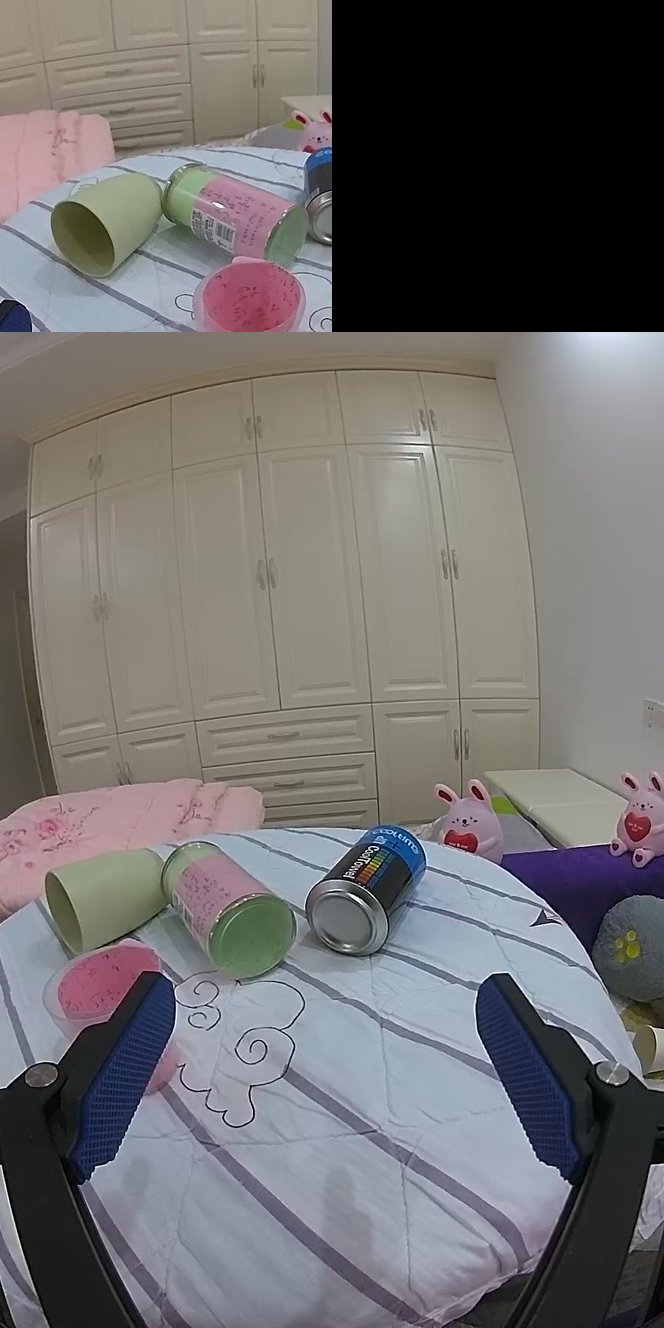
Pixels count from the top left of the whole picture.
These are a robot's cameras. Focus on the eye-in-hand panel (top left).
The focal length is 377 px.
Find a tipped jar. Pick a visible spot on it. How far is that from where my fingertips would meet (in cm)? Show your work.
Where the fingertips would meet: pixel (182, 293), depth ~ 13.1 cm
Tipped jar: pixel (235, 218), depth ~ 31.5 cm
Ahead = object depth - fingertip depth = 31.5 - 13.1 = 18.4 cm
Right of the fingertips ~ 4.4 cm
Down from the fingertips ~ -1.6 cm
Total distance = sqrt(ahead**2 + right**2 + down**2) = sqrt(18.4**2 + 4.4**2 + (-1.6)**2) = 19.0 cm
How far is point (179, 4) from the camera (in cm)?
183.0
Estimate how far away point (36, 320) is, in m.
0.285
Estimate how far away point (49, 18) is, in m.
1.744
